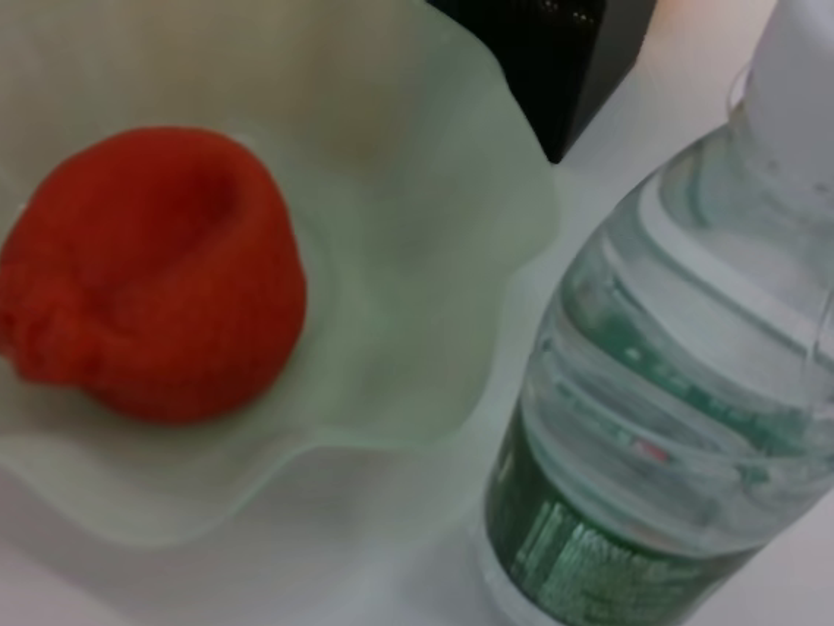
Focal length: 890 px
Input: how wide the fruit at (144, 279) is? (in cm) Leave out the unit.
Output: 8.3
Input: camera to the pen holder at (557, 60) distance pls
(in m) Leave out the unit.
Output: 0.304
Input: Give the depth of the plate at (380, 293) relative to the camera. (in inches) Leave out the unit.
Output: 12.0
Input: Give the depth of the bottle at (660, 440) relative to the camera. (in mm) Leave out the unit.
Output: 152
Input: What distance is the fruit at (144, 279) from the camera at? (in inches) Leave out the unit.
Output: 9.5
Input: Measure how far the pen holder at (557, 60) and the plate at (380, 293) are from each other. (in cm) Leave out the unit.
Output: 9.9
